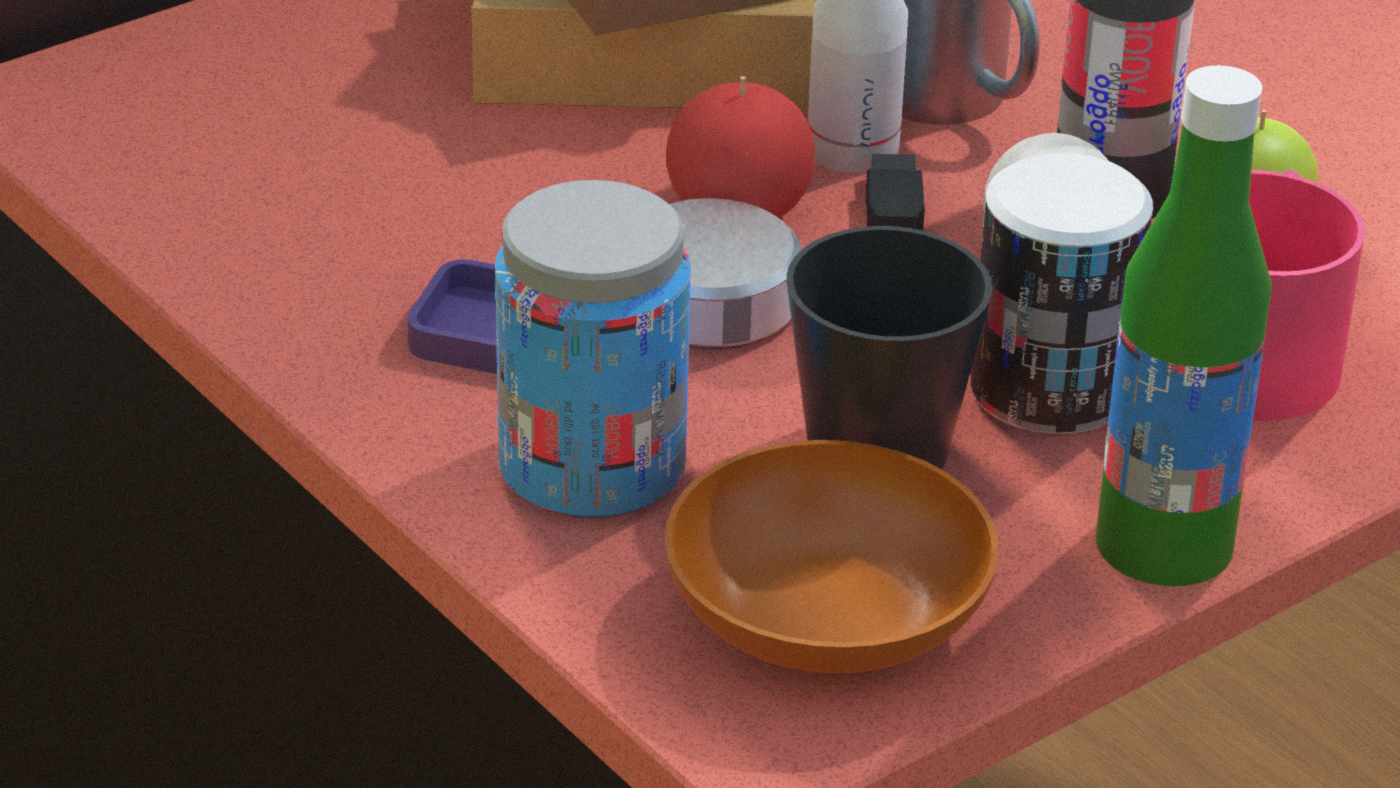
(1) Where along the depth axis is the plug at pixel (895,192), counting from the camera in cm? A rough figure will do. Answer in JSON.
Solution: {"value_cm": 167}
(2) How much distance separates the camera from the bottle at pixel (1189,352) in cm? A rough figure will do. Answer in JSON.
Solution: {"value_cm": 138}
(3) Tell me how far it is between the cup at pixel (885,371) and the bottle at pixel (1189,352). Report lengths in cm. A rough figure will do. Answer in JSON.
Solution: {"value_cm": 14}
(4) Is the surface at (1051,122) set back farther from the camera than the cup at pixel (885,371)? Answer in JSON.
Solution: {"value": true}
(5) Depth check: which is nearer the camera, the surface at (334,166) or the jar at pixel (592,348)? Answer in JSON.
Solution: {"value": "jar at pixel (592,348)"}
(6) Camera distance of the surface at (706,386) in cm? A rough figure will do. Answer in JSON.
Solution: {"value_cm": 156}
